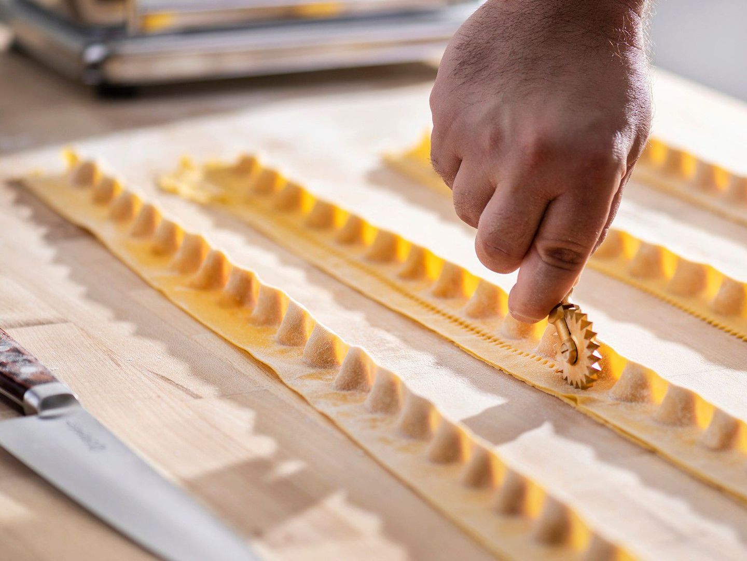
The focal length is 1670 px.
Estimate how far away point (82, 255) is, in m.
0.792
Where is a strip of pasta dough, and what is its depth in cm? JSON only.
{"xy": [537, 347], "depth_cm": 70.2}
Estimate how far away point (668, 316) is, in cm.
75.2
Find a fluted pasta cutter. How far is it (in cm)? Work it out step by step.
Pixel: (576, 345)
Opposite edges: (564, 296), (585, 388)
Span in pixels = √((585 - 564)² + (388 - 296)²) = 94 px
Physical span ≈ 3.7 cm
Depth = focal length × physical span / span in pixels = 1670 × 3.7 / 94 = 65.7 cm
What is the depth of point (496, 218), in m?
0.644
